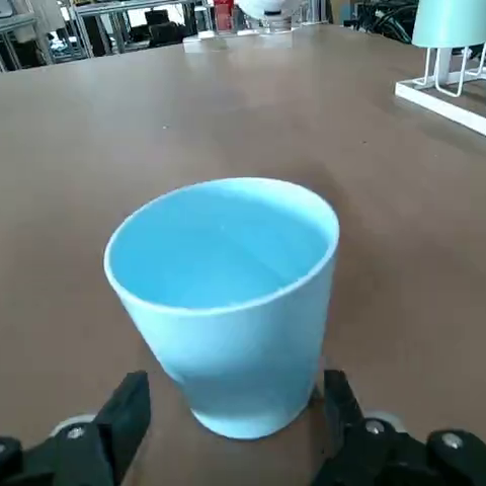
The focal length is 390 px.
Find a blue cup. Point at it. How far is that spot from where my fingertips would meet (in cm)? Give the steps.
Where the fingertips would meet: at (239, 382), depth ≈ 15.6 cm
Blue cup: at (220, 267), depth ≈ 17.2 cm
Forward = object depth - fingertip depth = 17.2 - 15.6 = 1.6 cm
Right of the fingertips ≈ -0.9 cm
Down from the fingertips ≈ -4.5 cm
Total distance = √(forward² + right² + down²) = √(1.6² + (-0.9)² + (-4.5)²) = 4.9 cm
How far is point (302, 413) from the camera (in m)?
0.164
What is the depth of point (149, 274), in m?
0.149
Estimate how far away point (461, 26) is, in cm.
34.8
